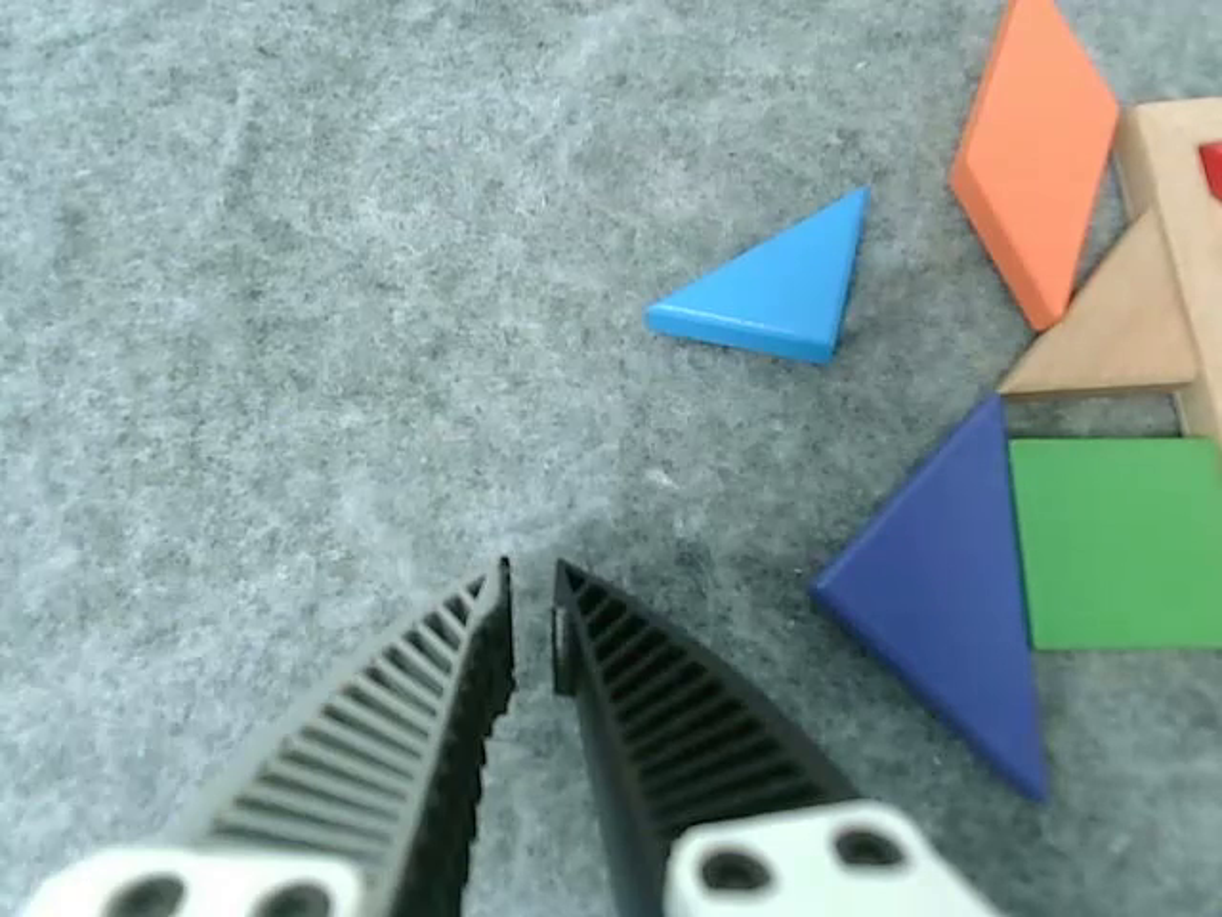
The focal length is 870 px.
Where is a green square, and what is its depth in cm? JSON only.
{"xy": [1117, 541], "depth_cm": 14.9}
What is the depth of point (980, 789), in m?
0.151
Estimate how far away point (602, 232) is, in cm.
17.2
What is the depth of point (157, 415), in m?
0.165
